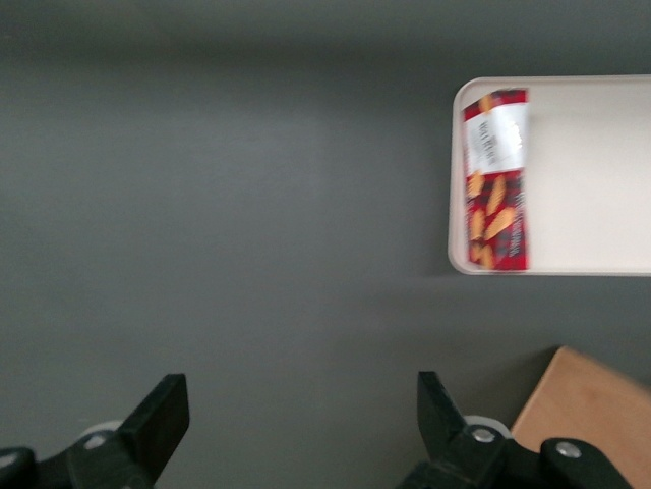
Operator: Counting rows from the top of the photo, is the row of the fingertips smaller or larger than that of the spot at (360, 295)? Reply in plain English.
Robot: The row number is larger for the fingertips.
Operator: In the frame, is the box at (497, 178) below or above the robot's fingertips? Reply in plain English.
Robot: The box at (497, 178) appears above the robot's fingertips in the frame.
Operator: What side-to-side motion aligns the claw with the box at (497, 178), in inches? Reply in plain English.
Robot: It comes to 8.5 inches to the right.
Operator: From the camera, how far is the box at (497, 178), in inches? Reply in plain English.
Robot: 18.5 inches.
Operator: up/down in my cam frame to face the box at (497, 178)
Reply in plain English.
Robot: Up in the wrist-cam view.
